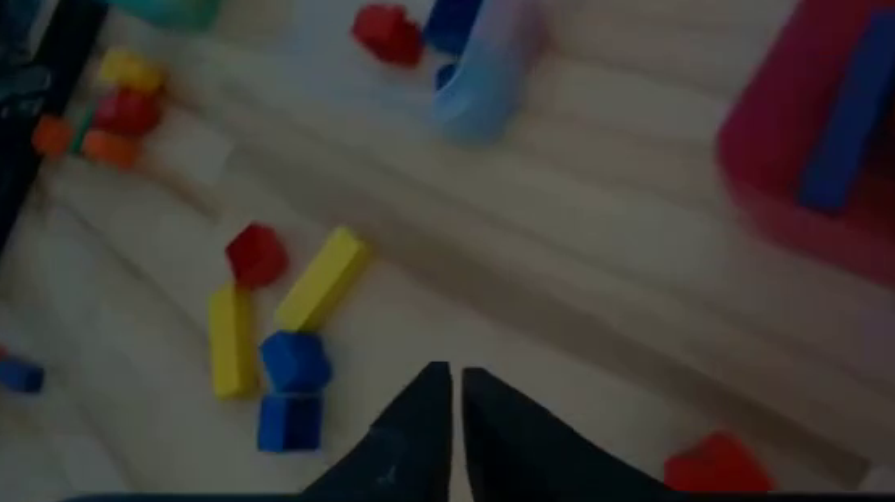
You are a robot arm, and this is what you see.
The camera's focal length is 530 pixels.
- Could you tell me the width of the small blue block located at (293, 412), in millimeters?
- 35 millimeters.
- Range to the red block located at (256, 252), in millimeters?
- 339 millimeters.
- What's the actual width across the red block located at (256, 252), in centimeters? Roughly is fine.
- 4 centimeters.
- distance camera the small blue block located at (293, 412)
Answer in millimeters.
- 296 millimeters.
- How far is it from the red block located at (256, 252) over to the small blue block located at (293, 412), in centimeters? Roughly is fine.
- 11 centimeters.
